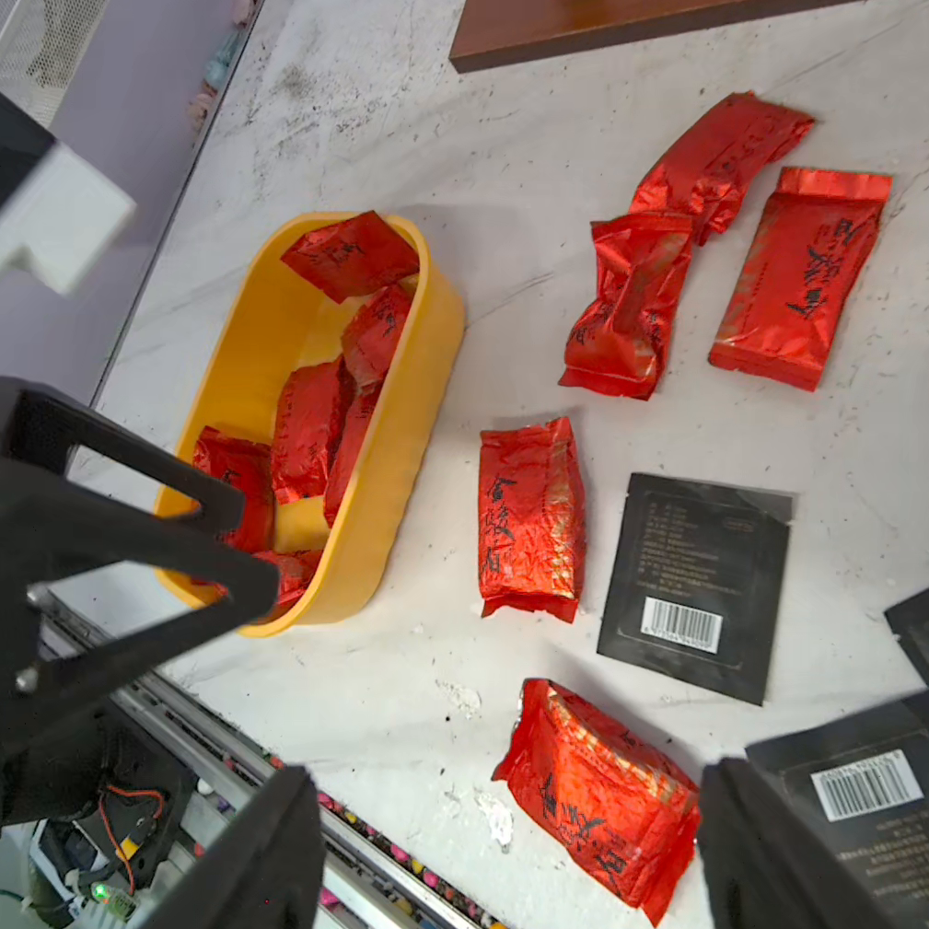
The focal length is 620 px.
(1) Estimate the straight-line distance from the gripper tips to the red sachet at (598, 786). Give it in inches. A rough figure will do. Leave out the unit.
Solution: 8
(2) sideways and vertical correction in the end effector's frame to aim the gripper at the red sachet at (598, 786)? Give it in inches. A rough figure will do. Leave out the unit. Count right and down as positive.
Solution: (2, 6)
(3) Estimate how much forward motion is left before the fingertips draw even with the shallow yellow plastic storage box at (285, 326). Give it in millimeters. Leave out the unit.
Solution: 379
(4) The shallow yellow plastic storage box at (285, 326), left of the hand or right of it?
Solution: left
